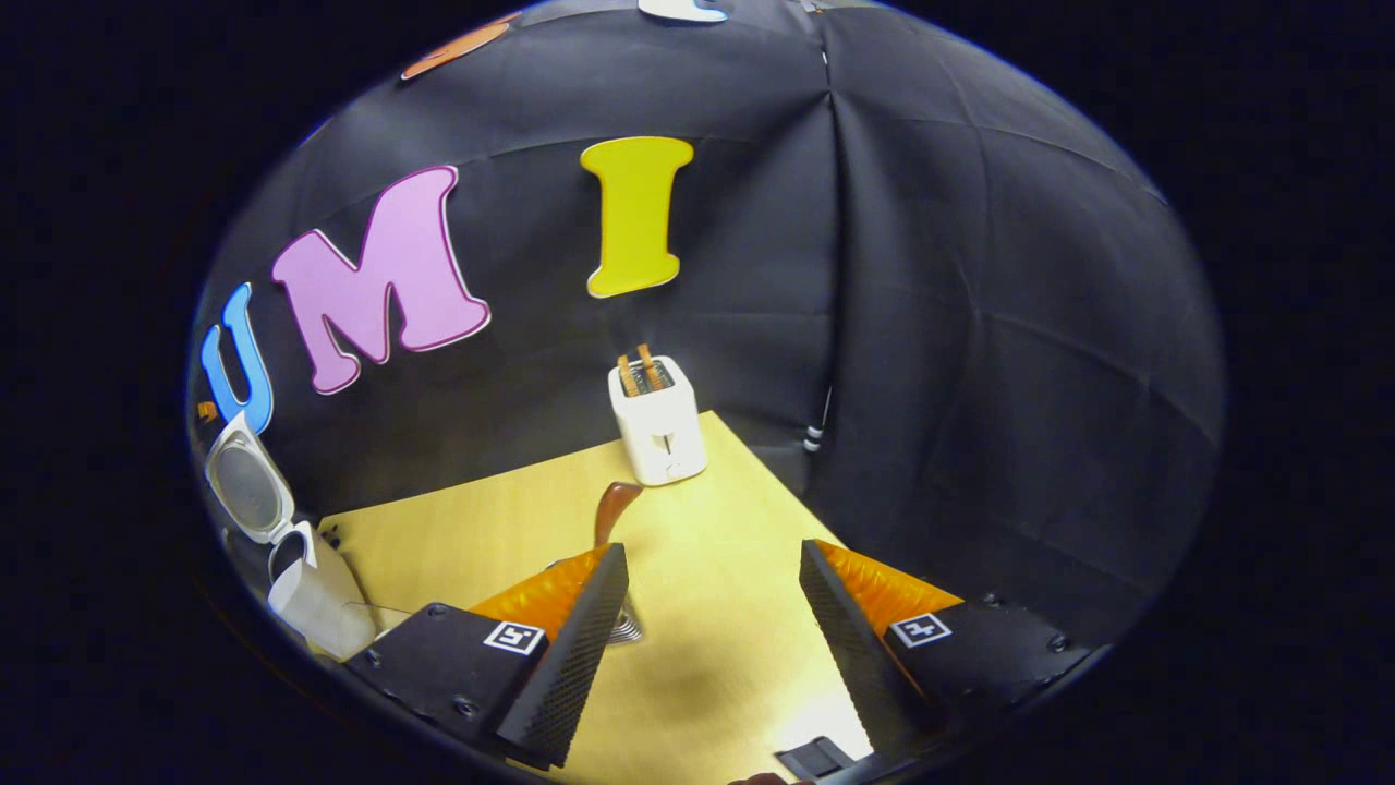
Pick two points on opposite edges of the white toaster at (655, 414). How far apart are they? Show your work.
Actual size ≈ 12.6 cm
Opposite edges: (618, 426), (696, 401)
Apparent size = sqrt((696 - 618)^2 + (426 - 401)^2) = 82 px
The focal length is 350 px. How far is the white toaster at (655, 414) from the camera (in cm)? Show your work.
Distance = focal length * actual size / apparent size = 350 * 12.6 / 82 = 53.8 cm
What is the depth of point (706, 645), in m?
0.305
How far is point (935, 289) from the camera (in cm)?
45.2
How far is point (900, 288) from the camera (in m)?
0.504
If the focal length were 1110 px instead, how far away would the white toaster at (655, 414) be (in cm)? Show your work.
Distance = focal length * actual size / apparent size = 1110 * 12.6 / 82 = 170.6 cm
